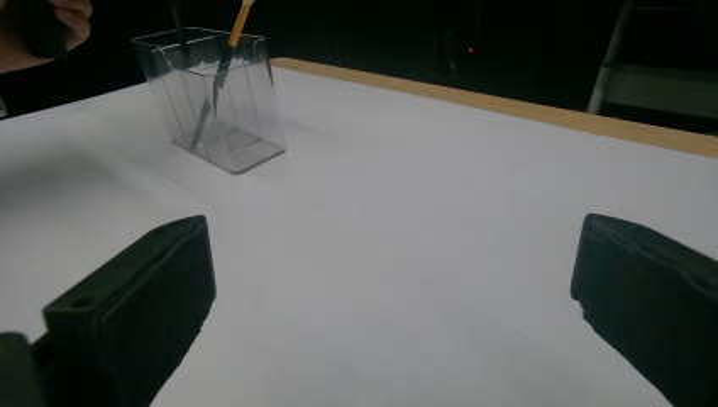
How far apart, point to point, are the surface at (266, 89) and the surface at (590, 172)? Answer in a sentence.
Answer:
The actual distance between the surface at (266, 89) and the surface at (590, 172) is close to 270 mm.
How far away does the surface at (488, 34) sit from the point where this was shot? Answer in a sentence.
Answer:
The surface at (488, 34) has a depth from the camera of 1700 mm.
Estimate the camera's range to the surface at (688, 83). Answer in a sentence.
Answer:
Along the camera's viewing axis, the surface at (688, 83) is 1260 mm out.
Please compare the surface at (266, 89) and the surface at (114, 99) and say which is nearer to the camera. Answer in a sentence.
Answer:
When the surface at (266, 89) and the surface at (114, 99) are compared by distance to the camera, the closer is the surface at (266, 89).
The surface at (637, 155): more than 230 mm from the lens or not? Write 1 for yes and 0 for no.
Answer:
1
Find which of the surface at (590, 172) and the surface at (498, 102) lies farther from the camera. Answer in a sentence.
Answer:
Of the two, the surface at (590, 172) and the surface at (498, 102), the farther is the surface at (498, 102).
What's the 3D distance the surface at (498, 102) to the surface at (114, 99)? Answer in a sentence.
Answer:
The surface at (498, 102) and the surface at (114, 99) are 523 mm apart.
